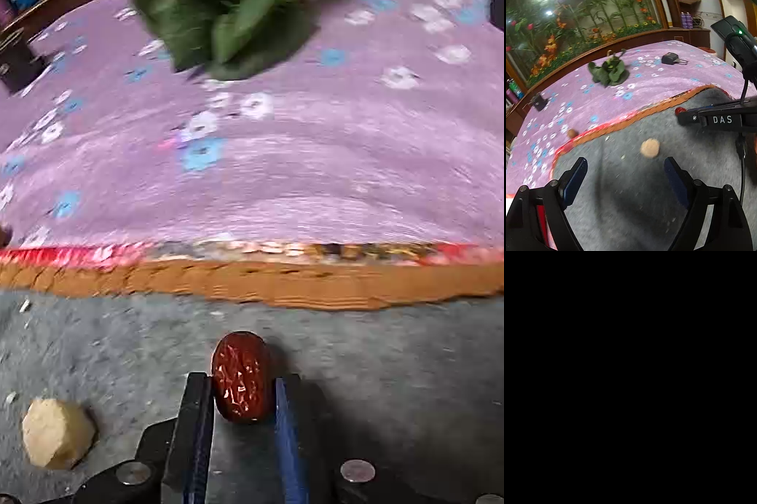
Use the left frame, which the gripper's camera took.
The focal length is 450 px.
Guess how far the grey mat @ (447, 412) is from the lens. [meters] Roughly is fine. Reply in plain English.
The grey mat @ (447, 412) sits 0.11 m from the camera.
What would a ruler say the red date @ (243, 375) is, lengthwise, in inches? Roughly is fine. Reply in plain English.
Measured end to end, the red date @ (243, 375) is approximately 1 in.
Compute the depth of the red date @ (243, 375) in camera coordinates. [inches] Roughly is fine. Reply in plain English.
From the lens, the red date @ (243, 375) is about 5 in away.
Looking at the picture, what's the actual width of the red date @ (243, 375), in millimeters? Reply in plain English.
To grasp the red date @ (243, 375), the gripper must open about 17 mm.
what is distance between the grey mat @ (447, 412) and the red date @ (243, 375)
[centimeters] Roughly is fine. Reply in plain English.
The distance separating the grey mat @ (447, 412) and the red date @ (243, 375) is roughly 6 cm.
